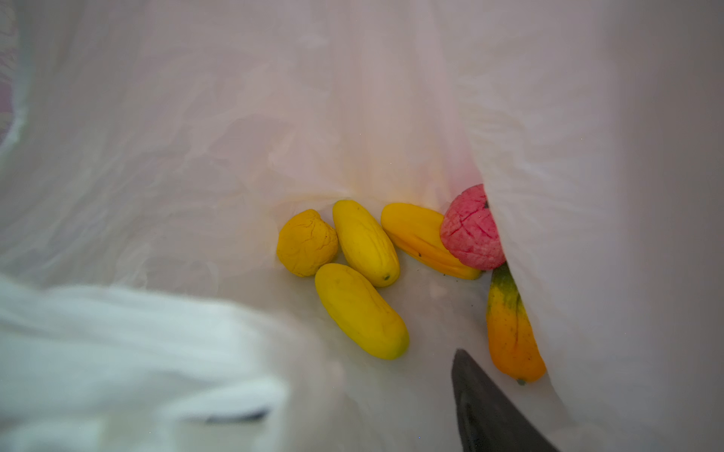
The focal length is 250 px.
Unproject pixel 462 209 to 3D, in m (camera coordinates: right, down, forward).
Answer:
(0.089, -0.010, 0.225)

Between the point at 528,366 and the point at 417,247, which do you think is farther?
the point at 417,247

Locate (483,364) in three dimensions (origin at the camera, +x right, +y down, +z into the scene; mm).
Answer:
(106, 115, 220)

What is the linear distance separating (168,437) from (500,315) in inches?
11.03

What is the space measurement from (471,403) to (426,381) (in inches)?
5.98

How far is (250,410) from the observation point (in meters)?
0.085

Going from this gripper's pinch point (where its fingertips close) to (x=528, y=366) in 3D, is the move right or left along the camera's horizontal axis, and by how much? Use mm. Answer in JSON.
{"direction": "right", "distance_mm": 130}

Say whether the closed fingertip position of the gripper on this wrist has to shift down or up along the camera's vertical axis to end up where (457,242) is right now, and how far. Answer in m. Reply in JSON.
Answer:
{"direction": "up", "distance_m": 0.034}

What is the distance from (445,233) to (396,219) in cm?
7.4

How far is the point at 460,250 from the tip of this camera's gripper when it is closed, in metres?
0.154

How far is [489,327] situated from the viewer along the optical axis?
0.732 feet

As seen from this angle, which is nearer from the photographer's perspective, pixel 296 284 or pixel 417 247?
pixel 417 247

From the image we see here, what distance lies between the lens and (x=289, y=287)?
0.312 meters

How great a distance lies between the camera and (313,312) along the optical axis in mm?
283

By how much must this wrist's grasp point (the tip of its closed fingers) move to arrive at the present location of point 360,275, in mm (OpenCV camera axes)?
(-2, 2, 172)

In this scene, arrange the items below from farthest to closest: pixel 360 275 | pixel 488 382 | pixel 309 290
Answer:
pixel 309 290 → pixel 360 275 → pixel 488 382

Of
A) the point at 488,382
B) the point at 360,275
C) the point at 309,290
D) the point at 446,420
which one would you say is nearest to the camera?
the point at 488,382

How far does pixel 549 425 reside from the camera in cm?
18.5

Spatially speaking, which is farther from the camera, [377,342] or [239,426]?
[377,342]

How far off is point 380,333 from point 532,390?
12.5 centimetres

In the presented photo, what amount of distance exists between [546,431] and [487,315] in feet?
0.264

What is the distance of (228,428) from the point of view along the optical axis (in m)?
0.076

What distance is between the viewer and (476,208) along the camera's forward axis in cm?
21.5

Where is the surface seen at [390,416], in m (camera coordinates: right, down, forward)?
(0.023, 0.146, 0.205)

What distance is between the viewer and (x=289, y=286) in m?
0.313

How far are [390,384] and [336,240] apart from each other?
152 mm

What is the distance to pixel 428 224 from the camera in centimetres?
27.4
